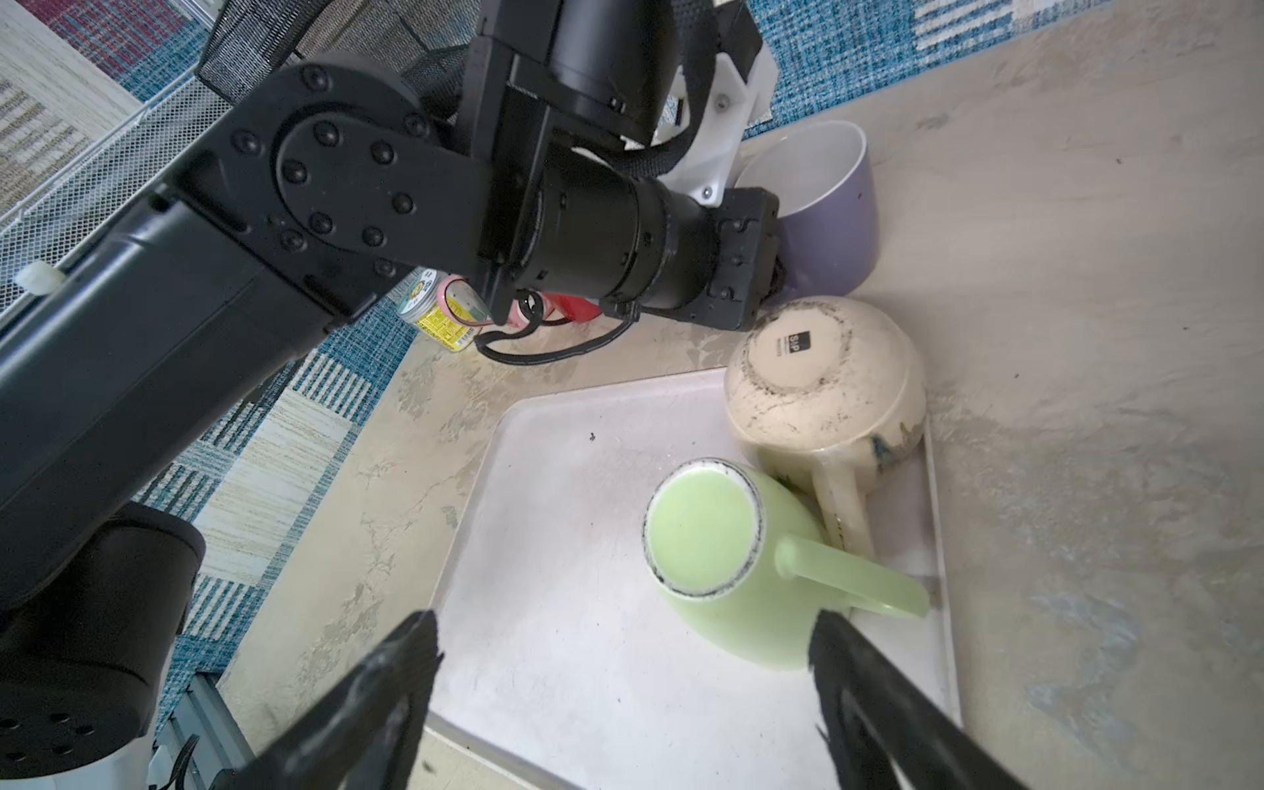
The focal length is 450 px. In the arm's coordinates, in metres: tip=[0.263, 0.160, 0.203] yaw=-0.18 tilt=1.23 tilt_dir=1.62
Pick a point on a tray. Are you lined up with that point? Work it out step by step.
Tray: at (581, 692)
Where the gripper would land, going straight down: (827, 722)
Error right in the image ≈ -0.147 m
Error up in the image ≈ 0.023 m
Image right, in the arm's axes = (cos(yaw), sin(yaw)) = (cos(-0.18), sin(-0.18)) = (0.984, -0.179)
Image up, in the arm's axes = (-sin(yaw), cos(yaw)) = (0.179, 0.984)
Move = error right · image right + error up · image up = -0.147 · (0.984, -0.179) + 0.023 · (0.179, 0.984) = (-0.141, 0.049) m
Target = tip + move = (0.263, 0.160) + (-0.141, 0.049) = (0.122, 0.209) m
Distance to move = √((-0.141)² + 0.049²) = 0.149 m
Lined up (within 0.02 m)? 0.149 ≥ 0.02, so no
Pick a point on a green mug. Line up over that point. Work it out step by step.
Green mug: at (748, 574)
Where the gripper would land, going straight down: (827, 722)
Error right in the image ≈ 0.006 m (measured in the arm's xy plane; from this camera angle, the point appears left of the landing spot)
Error up in the image ≈ 0.036 m
Image right, in the arm's axes = (cos(yaw), sin(yaw)) = (cos(-0.18), sin(-0.18)) = (0.984, -0.179)
Image up, in the arm's axes = (-sin(yaw), cos(yaw)) = (0.179, 0.984)
Move = error right · image right + error up · image up = 0.006 · (0.984, -0.179) + 0.036 · (0.179, 0.984) = (0.012, 0.034) m
Target = tip + move = (0.263, 0.160) + (0.012, 0.034) = (0.275, 0.194) m
Distance to move = √(0.012² + 0.034²) = 0.036 m
Lined up before the move (within 0.02 m)? 0.036 ≥ 0.02, so no
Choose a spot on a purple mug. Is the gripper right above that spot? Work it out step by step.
Purple mug: at (831, 237)
Where the gripper would land, going straight down: (827, 722)
Error right in the image ≈ 0.087 m
Error up in the image ≈ 0.247 m
Image right, in the arm's axes = (cos(yaw), sin(yaw)) = (cos(-0.18), sin(-0.18)) = (0.984, -0.179)
Image up, in the arm's axes = (-sin(yaw), cos(yaw)) = (0.179, 0.984)
Move = error right · image right + error up · image up = 0.087 · (0.984, -0.179) + 0.247 · (0.179, 0.984) = (0.130, 0.227) m
Target = tip + move = (0.263, 0.160) + (0.130, 0.227) = (0.393, 0.387) m
Distance to move = √(0.130² + 0.227²) = 0.262 m
Lined up (within 0.02 m)? 0.262 ≥ 0.02, so no
